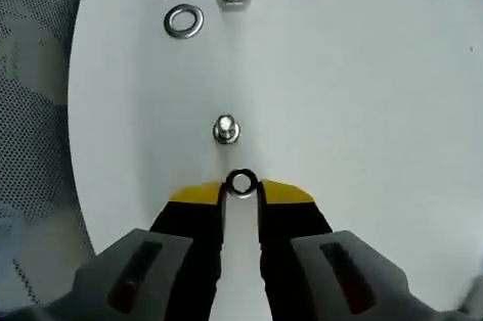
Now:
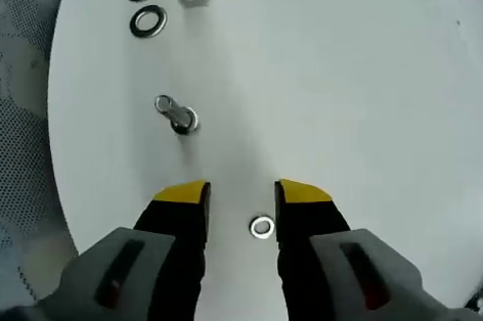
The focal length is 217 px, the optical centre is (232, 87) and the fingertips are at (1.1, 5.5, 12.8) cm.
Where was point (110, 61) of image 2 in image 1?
[139, 59]
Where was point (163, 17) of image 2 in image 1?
[199, 18]
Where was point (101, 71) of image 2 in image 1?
[130, 68]
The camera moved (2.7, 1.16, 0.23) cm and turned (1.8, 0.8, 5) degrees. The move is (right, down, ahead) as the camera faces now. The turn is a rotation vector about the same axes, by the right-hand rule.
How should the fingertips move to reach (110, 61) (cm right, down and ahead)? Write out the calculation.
In image 1: (139, 59)
Lens distortion: too large to triangulate
Depth ≈ 17.6 cm
Right of the camera ≈ -11.3 cm
Down from the camera ≈ -2.4 cm
Offset = (right, down, depth) - fingertips = (-11.3, -2.4, 17.6) - (1.1, 5.5, 12.8) = (-12.4, -7.9, 4.8) cm
Between the fingers? no
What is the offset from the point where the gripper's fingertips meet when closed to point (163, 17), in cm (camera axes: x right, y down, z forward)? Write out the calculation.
In image 1: (199, 18)
Lens distortion: too large to triangulate
Depth ≈ 18.8 cm
Right of the camera ≈ -6.5 cm
Down from the camera ≈ -6.5 cm
Offset = (right, down, depth) - fingertips = (-6.5, -6.5, 18.8) - (1.1, 5.5, 12.8) = (-7.6, -12.0, 6.0) cm
Between the fingers? no
